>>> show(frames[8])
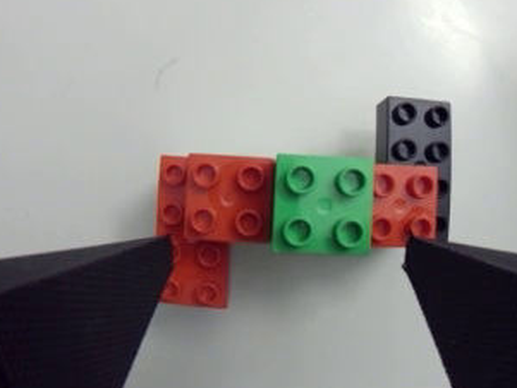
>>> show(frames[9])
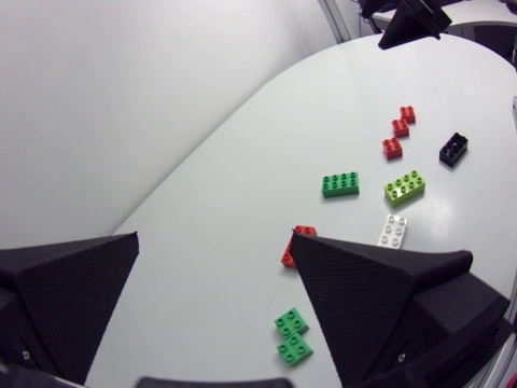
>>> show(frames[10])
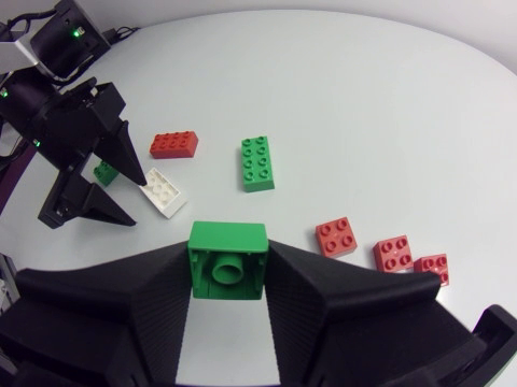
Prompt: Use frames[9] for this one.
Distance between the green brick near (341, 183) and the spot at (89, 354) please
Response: 15.2 inches.

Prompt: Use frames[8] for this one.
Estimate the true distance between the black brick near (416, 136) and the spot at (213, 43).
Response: 5.0 inches.

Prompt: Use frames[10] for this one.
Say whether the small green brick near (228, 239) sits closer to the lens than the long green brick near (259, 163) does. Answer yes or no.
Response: Yes.

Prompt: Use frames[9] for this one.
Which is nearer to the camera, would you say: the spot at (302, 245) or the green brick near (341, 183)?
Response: The spot at (302, 245).

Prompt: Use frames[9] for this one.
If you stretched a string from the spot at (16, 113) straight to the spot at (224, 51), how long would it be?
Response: 28.5 inches.

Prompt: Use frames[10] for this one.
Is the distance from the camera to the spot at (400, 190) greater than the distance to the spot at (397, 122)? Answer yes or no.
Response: No.

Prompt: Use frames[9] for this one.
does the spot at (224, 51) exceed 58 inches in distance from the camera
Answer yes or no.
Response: No.

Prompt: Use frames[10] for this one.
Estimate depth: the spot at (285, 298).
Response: 2.9 inches.

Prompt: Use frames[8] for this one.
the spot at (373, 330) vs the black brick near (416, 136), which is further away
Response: The spot at (373, 330).

